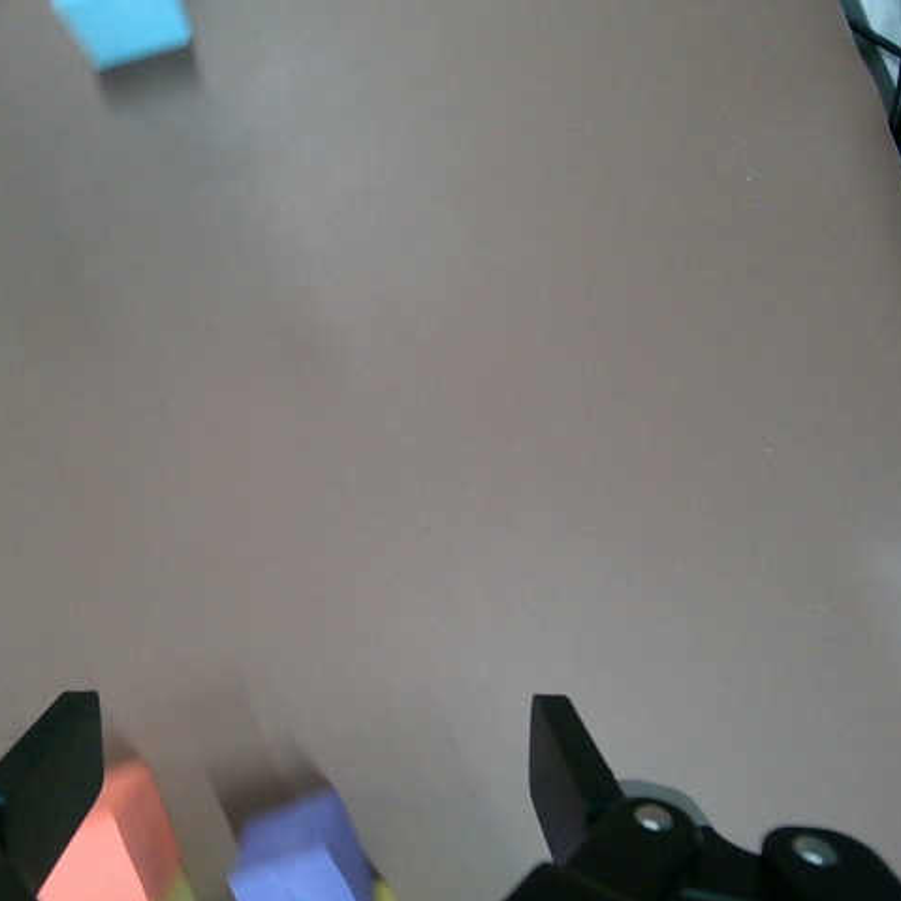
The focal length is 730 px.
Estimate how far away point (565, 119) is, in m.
0.43
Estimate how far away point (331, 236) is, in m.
0.43
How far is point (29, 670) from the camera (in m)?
0.44
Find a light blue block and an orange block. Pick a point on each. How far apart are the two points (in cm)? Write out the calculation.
Light blue block: pixel (119, 32), depth ≈ 41.1 cm
Orange block: pixel (123, 854), depth ≈ 38.3 cm
Gap in the image plane ≈ 45.2 cm
Depth gap = 41.1 - 38.3 = 2.8 cm
Straight-line distance = √(gap in the image plane² + depth gap²) = √(45.2² + 2.8²) = 45.3 cm
